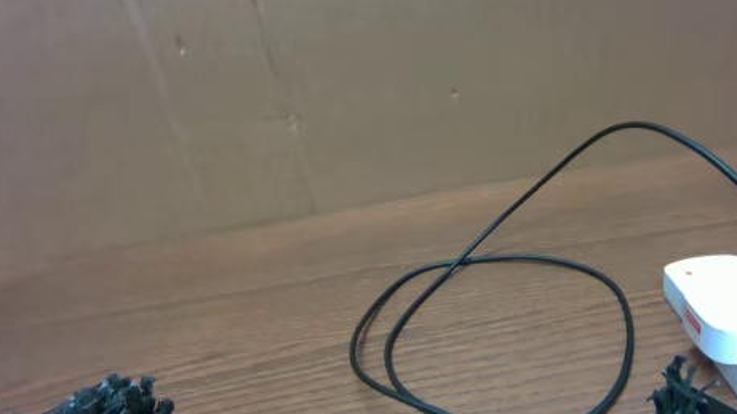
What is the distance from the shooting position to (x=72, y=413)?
0.254ft

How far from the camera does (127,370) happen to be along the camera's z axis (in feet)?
1.49

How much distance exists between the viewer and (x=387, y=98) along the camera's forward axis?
0.60 metres

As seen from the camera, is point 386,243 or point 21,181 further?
point 21,181

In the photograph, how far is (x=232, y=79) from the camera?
608mm

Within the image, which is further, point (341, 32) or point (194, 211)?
point (194, 211)

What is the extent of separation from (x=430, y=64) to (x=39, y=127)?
19.00 inches

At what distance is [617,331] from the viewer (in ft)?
1.14

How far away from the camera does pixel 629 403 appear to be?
0.29 meters

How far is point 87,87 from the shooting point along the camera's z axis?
63.3cm

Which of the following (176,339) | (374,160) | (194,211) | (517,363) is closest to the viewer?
(517,363)

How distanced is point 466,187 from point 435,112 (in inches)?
3.89

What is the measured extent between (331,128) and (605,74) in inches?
12.39

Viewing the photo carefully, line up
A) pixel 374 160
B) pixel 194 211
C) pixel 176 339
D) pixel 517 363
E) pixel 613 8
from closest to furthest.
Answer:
pixel 517 363, pixel 176 339, pixel 613 8, pixel 374 160, pixel 194 211

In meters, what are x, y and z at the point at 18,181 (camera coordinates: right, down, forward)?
(-0.449, -0.033, 0.697)

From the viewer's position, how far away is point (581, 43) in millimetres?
546

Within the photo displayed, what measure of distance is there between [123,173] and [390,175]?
0.34m

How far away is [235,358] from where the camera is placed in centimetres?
43.1

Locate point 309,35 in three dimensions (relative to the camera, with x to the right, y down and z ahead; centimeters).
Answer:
(-6.4, -18.7, 57.8)

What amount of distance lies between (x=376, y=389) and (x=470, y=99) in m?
0.36

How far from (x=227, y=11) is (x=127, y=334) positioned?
13.77 inches

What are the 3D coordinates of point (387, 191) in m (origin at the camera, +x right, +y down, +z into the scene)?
(0.025, -0.020, 0.645)

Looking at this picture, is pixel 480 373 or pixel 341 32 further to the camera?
pixel 341 32
